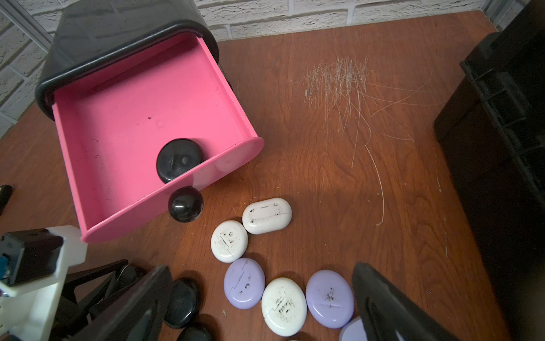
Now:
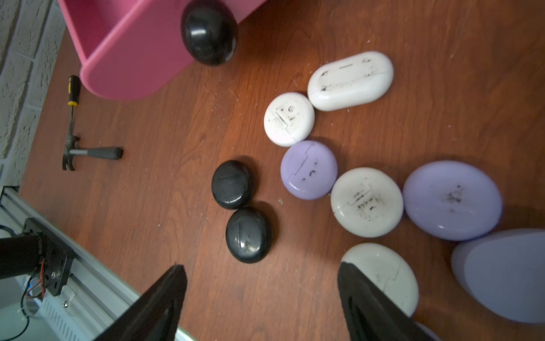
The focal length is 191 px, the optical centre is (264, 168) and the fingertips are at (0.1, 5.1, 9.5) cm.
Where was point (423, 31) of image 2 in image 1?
[305, 185]
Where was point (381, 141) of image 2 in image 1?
[291, 255]
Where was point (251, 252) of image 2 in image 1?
out of view
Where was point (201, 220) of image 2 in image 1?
out of view
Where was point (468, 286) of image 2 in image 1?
out of view
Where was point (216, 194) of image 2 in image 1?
[167, 314]
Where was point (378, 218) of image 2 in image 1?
[292, 318]
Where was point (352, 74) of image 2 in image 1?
[268, 213]
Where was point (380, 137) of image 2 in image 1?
[290, 252]
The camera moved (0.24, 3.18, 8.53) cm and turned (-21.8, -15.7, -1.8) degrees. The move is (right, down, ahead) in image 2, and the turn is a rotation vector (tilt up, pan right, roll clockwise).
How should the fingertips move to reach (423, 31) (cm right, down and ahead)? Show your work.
Match in image 1: (305, 185)
Lens distortion: small, but non-square pixels can throw off triangulation
Estimated depth ≈ 15.9 cm
Right of the camera ≈ 13.4 cm
Down from the camera ≈ -10.6 cm
From the fingertips = (right, down, depth) − fingertips = (13.4, -10.6, 15.9) − (0.1, 5.1, 9.5) = (13.3, -15.7, 6.4) cm
Between the fingers? no
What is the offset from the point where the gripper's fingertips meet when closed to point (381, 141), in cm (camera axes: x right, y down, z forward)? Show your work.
Match in image 1: (291, 255)
Lens distortion: small
With the camera's turn undone = (291, 255) rotated by (21.8, 15.7, 1.8) degrees = (341, 181)
Disparity in x = 341 − 381 = -40 px
Pixels from centre = 341 − 264 = 77 px
Depth = (focal length × move right − pixels from centre × move ahead) / disparity = (191 × 0.24 − 77 × 8.53) / (-40) = (45.84 − 656.81) / (-40) = -610.97 / (-40) = 15.3 cm
Right of the camera ≈ 9.4 cm
Down from the camera ≈ -2.0 cm
From the fingertips = (right, down, depth) − fingertips = (9.4, -2.0, 15.3) − (0.1, 5.1, 9.5) = (9.3, -7.1, 5.8) cm
Between the fingers? no
